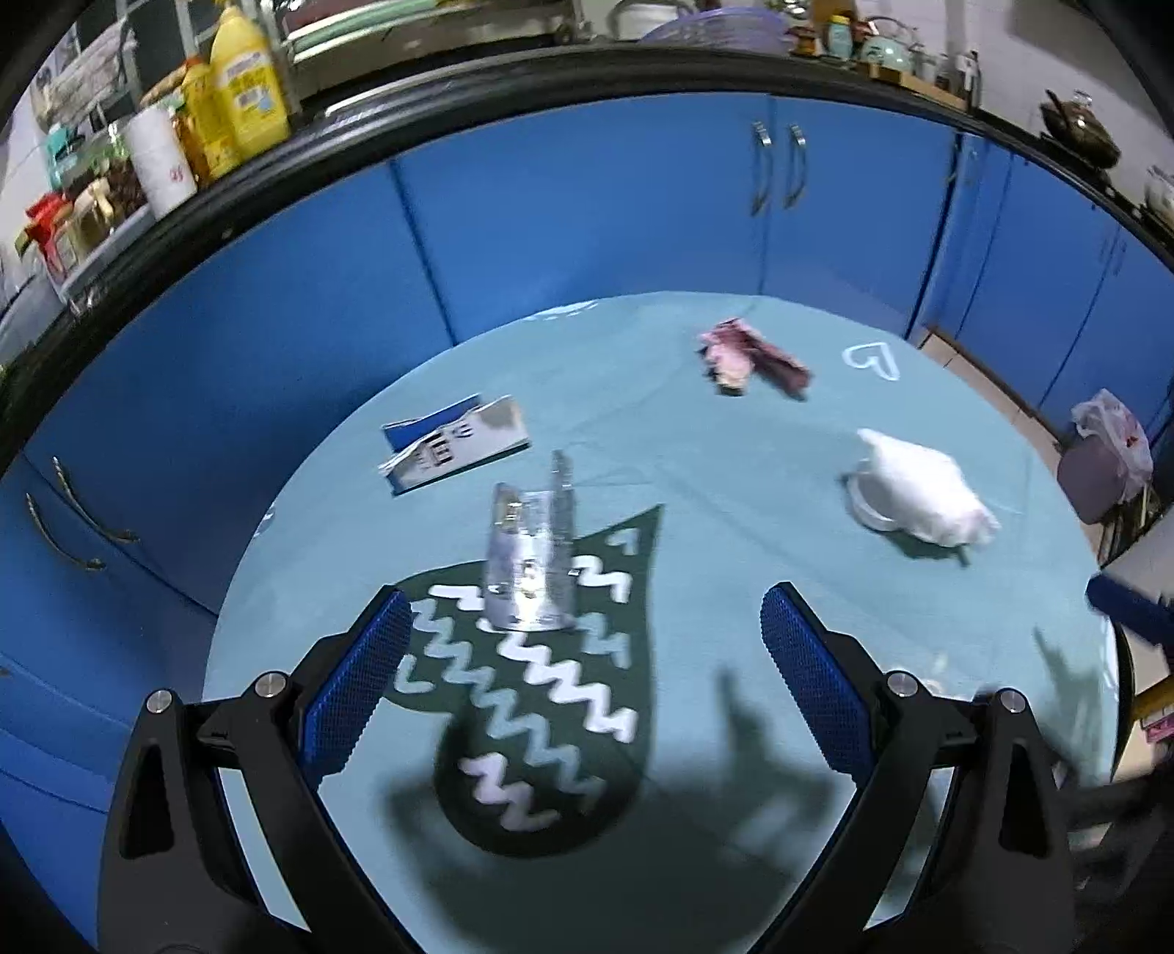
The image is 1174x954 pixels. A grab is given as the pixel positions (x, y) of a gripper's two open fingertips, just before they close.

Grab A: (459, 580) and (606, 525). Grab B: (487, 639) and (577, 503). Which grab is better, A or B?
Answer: A

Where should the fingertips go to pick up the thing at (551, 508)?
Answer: [[475, 545], [597, 536]]

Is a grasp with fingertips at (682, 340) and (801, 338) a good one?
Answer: No

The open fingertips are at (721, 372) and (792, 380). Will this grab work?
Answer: No

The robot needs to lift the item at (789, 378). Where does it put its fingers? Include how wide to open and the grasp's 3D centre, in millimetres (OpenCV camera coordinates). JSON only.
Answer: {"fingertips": [[677, 360], [815, 374]], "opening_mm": 89, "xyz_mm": [100, -65, 263]}

